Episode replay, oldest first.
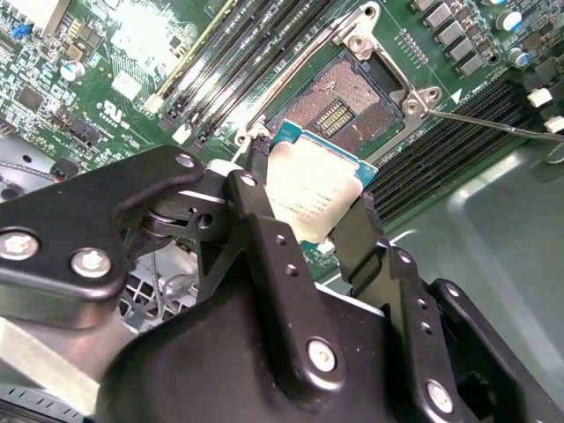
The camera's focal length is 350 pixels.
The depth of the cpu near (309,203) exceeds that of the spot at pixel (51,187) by 8.1 cm.
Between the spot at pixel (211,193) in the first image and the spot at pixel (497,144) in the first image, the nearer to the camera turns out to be the spot at pixel (211,193) in the first image.
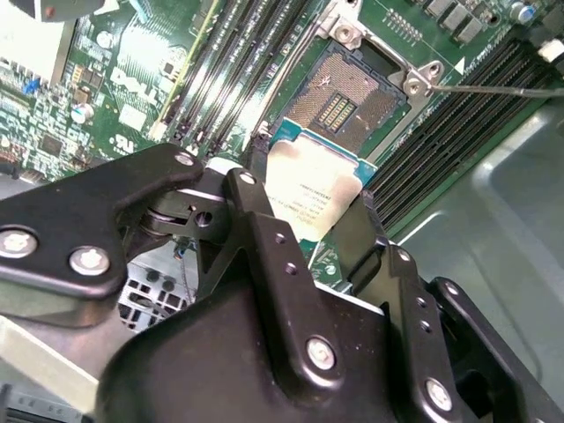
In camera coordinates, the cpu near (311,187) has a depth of 14.8 cm.
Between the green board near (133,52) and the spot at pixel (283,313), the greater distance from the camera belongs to the green board near (133,52).
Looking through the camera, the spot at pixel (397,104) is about 18.9 cm away.
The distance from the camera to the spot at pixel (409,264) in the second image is 11.6 cm.
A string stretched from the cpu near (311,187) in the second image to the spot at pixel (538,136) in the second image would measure 13.9 cm.
